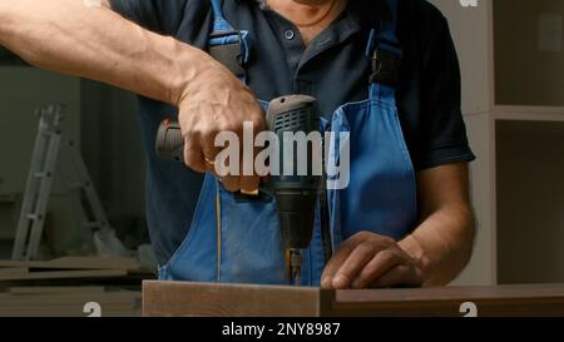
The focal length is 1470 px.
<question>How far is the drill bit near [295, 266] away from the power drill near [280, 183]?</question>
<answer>roughly 0.12 metres</answer>
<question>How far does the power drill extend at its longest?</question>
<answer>roughly 0.22 metres</answer>
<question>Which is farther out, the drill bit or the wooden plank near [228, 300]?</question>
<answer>the drill bit</answer>
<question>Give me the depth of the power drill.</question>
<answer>roughly 1.77 metres</answer>
